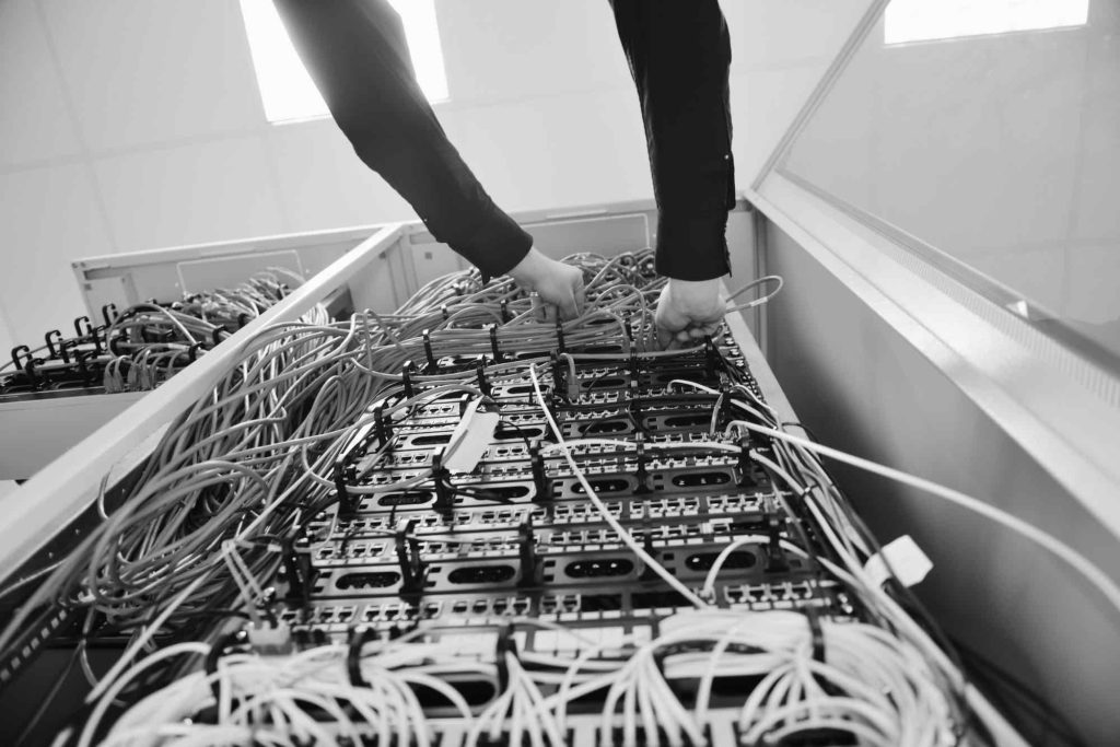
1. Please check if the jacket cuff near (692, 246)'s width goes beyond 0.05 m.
yes
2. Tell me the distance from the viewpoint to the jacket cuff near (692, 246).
~1.45 m
